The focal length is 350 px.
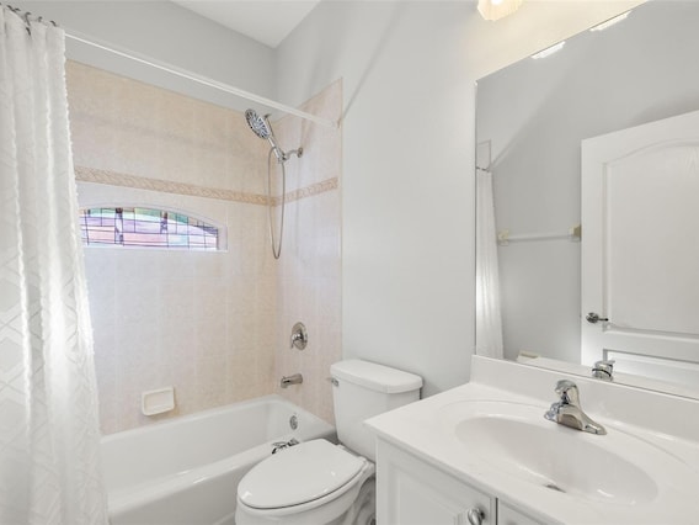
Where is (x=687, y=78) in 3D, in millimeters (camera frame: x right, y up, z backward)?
(799, 435, -822)

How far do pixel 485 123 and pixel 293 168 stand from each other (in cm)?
126

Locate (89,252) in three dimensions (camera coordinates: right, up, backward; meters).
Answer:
(-1.28, 0.05, -1.72)

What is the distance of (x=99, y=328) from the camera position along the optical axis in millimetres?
1733

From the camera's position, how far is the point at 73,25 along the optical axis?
5.50ft

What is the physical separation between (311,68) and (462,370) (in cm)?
181

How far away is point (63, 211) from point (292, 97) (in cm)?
149

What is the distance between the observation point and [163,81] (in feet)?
6.33

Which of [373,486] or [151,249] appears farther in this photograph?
[151,249]

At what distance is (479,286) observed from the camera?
3.97ft

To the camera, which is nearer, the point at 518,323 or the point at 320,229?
the point at 518,323

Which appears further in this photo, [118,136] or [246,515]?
[118,136]

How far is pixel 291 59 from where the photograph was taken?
2212 mm

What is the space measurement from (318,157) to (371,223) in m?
0.60

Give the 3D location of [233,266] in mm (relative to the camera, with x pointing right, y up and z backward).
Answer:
(-724, -27, -2174)

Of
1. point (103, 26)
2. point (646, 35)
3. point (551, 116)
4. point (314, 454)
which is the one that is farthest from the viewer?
point (103, 26)

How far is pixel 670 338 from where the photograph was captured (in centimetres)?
84

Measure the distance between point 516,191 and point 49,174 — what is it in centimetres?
151

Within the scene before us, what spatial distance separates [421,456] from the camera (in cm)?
76

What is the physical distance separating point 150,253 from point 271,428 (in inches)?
50.0

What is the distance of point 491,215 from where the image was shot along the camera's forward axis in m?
1.19

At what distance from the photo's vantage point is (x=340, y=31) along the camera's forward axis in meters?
1.81

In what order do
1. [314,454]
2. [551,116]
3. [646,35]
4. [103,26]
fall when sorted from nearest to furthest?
[646,35] < [551,116] < [314,454] < [103,26]
